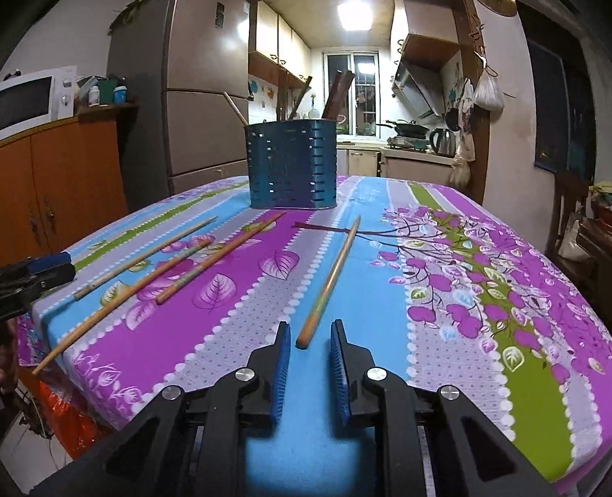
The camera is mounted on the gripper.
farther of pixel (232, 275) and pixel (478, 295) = Pixel (232, 275)
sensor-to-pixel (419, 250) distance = 0.226 m
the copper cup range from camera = Not in this picture
